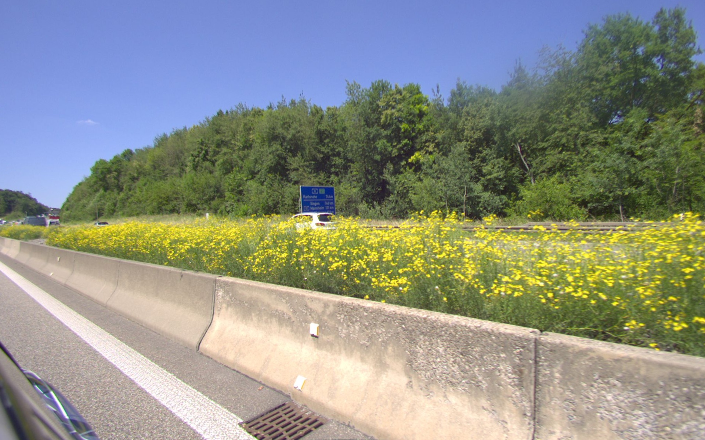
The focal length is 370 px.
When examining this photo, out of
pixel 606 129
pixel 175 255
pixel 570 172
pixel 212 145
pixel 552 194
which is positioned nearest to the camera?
pixel 175 255

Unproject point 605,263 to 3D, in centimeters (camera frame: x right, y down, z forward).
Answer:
(159, 27, 226)

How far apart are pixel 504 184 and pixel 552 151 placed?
18.7 feet

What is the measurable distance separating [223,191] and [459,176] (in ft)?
131

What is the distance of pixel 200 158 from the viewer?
240ft

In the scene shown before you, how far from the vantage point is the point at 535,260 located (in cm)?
248

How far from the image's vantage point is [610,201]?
25.3 m

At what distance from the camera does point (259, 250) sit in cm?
453

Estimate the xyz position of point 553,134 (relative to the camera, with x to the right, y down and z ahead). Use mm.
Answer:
(17730, -7102, 31487)

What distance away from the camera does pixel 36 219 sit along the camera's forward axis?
45.0 metres

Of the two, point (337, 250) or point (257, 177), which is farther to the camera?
point (257, 177)

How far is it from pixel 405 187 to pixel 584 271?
37005mm

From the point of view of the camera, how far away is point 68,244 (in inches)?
400

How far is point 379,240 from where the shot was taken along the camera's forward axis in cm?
347

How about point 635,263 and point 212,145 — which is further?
point 212,145

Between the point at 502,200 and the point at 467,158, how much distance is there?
5.11m

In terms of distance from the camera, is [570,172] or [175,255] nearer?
[175,255]

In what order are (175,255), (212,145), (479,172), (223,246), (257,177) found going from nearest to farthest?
(223,246)
(175,255)
(479,172)
(257,177)
(212,145)

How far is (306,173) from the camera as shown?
1912 inches

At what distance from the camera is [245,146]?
6534cm

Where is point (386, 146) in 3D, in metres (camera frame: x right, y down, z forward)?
(4.50, -8.10, 42.26)

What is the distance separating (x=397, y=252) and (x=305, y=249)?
1631 mm

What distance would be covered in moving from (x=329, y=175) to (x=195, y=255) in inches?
1969
